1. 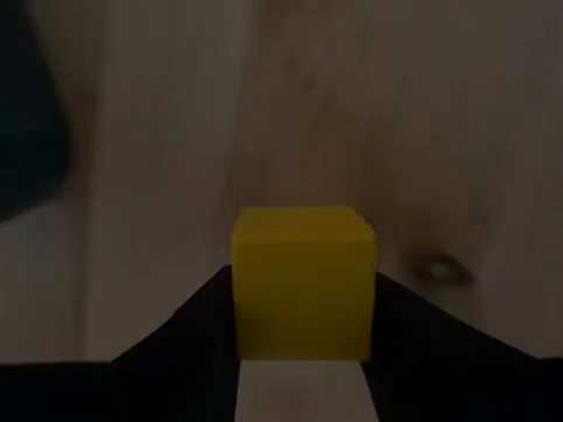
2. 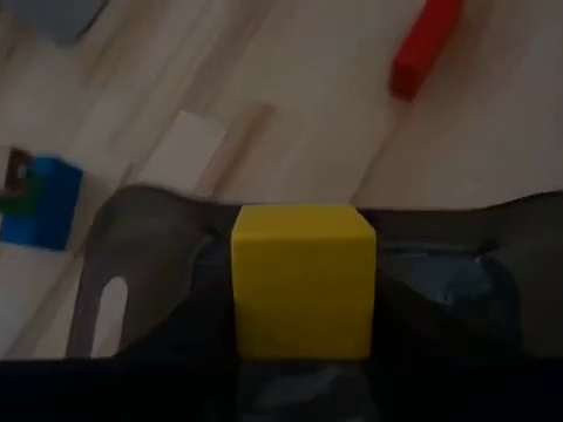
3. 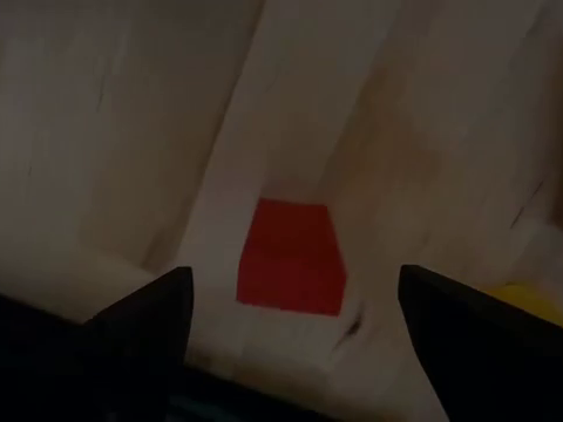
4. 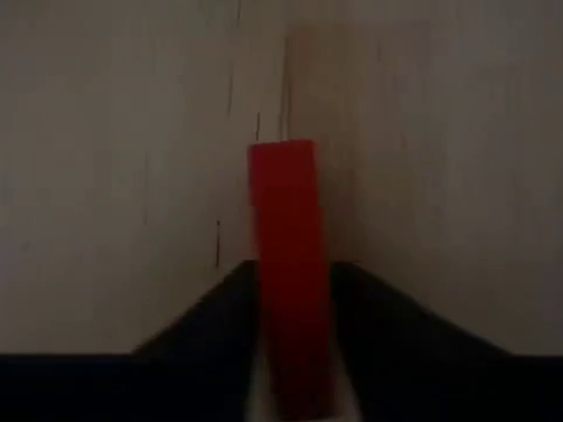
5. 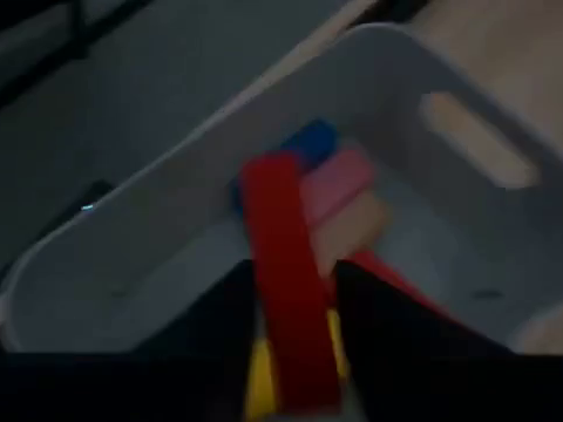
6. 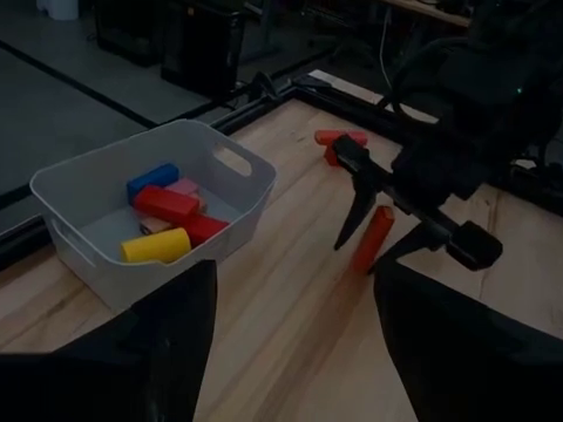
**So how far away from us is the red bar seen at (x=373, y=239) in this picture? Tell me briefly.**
396 millimetres or so.

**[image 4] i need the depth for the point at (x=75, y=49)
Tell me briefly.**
That's 111 millimetres.

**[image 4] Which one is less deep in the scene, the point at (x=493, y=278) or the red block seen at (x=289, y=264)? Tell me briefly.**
The red block seen at (x=289, y=264).

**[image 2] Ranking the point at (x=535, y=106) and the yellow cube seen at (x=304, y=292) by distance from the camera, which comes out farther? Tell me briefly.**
The point at (x=535, y=106) sits farther back.

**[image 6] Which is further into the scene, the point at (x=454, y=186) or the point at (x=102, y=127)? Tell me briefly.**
It's the point at (x=102, y=127).

